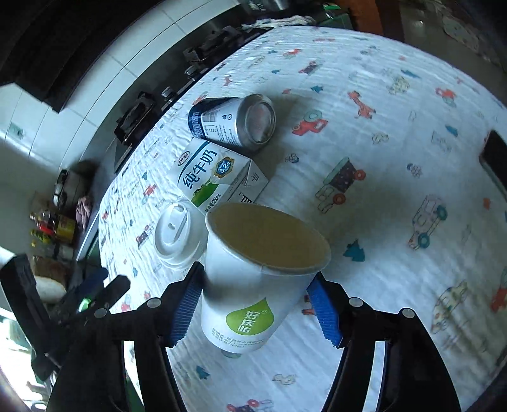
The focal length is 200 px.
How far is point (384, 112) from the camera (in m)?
0.155
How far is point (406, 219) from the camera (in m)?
0.121
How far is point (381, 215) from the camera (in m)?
0.134
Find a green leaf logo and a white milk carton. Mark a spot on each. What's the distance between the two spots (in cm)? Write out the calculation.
Green leaf logo: pixel (249, 321), depth ≈ 8.7 cm
White milk carton: pixel (210, 173), depth ≈ 18.1 cm
Difference in the image plane ≈ 10.0 cm
Depth difference = 18.1 - 8.7 = 9.4 cm
Straight-line distance = √(difference in the image plane² + depth difference²) = √(10.0² + 9.4²) = 13.7 cm
